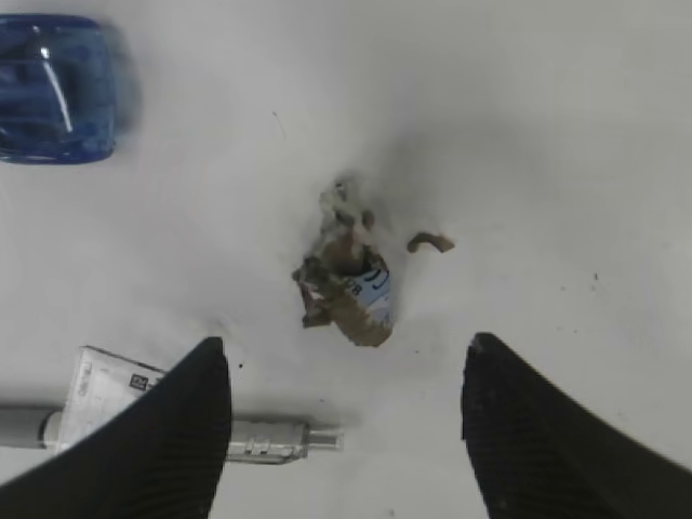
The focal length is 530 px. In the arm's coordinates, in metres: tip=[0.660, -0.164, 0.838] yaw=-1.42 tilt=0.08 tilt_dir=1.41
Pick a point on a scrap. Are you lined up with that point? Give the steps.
Scrap: at (348, 283)
Going straight down, the gripper lands at: (346, 310)
Gap right in the image ≈ 0.000 m
Gap up in the image ≈ 0.007 m
Image right, in the arm's axes = (cos(yaw), sin(yaw)) = (cos(-1.42), sin(-1.42)) = (0.150, -0.989)
Image up, in the arm's axes = (-sin(yaw), cos(yaw)) = (0.989, 0.150)
Move = gap right · image right + gap up · image up = 0.000 · (0.150, -0.989) + 0.007 · (0.989, 0.150) = (0.007, 0.001) m
Target = tip + move = (0.660, -0.164) + (0.007, 0.001) = (0.667, -0.163) m
Distance to move = √(0.007² + 0.001²) = 0.007 m
Lined up (within 0.02 m)? 0.007 < 0.02, so yes
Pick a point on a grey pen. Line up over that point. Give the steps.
Grey pen: at (271, 441)
Going straight down, the gripper lands at: (346, 310)
Gap right in the image ≈ -0.024 m
Gap up in the image ≈ -0.055 m
Image right, in the arm's axes = (cos(yaw), sin(yaw)) = (cos(-1.42), sin(-1.42)) = (0.150, -0.989)
Image up, in the arm's axes = (-sin(yaw), cos(yaw)) = (0.989, 0.150)
Move = gap right · image right + gap up · image up = -0.024 · (0.150, -0.989) + (-0.055) · (0.989, 0.150) = (-0.058, 0.015) m
Target = tip + move = (0.660, -0.164) + (-0.058, 0.015) = (0.602, -0.149) m
Distance to move = √((-0.058)² + 0.015²) = 0.060 m
Lined up before the move (within 0.02 m)? 0.060 ≥ 0.02, so no
